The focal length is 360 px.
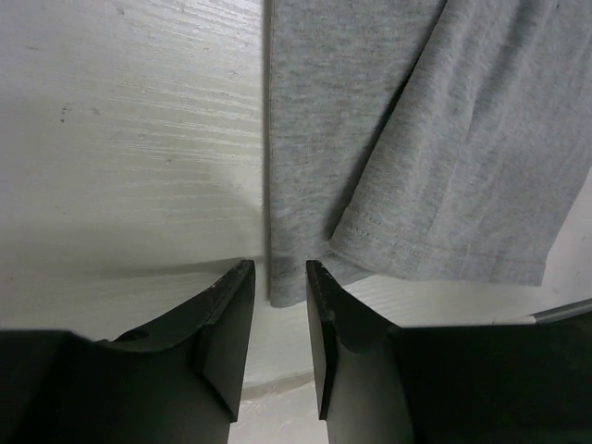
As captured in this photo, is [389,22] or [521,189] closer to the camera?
[389,22]

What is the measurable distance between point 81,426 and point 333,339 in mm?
43

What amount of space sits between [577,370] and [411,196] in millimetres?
146

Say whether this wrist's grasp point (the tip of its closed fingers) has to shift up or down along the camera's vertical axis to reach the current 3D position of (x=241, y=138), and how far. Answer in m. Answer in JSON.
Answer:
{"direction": "up", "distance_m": 0.048}

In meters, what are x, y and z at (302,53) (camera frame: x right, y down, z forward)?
(0.005, -0.062, 0.128)

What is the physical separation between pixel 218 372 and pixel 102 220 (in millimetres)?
66

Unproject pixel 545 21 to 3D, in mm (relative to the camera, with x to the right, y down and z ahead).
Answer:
(133, -107, 186)

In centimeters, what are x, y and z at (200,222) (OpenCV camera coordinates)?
(-3.3, -0.2, 13.3)

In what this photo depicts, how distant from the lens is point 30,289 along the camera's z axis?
11.3 centimetres

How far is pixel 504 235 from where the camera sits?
246 millimetres

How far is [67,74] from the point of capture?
9.8cm

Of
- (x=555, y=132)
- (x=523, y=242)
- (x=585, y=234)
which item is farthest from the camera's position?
(x=585, y=234)

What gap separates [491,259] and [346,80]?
18.0 cm

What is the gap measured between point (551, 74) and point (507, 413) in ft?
0.80

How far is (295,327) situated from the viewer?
0.18 metres

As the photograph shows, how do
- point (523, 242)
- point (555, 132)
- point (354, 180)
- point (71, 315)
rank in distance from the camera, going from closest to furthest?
point (71, 315) < point (354, 180) < point (555, 132) < point (523, 242)

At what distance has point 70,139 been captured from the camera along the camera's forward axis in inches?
4.08

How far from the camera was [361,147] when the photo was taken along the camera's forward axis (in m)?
0.16

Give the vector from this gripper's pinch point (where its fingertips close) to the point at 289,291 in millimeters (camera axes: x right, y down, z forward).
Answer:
(5, 13, 18)

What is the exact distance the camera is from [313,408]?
0.679 ft

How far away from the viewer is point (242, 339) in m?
0.12

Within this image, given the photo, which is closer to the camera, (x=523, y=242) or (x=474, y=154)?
(x=474, y=154)

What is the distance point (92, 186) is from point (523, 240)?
28.0 centimetres

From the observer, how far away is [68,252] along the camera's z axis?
0.12 meters

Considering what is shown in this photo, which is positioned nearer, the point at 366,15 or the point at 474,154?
the point at 366,15

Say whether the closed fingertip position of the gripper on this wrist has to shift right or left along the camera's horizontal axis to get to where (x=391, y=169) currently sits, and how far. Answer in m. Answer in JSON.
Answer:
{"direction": "right", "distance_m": 0.051}

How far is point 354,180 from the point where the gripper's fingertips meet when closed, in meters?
0.05
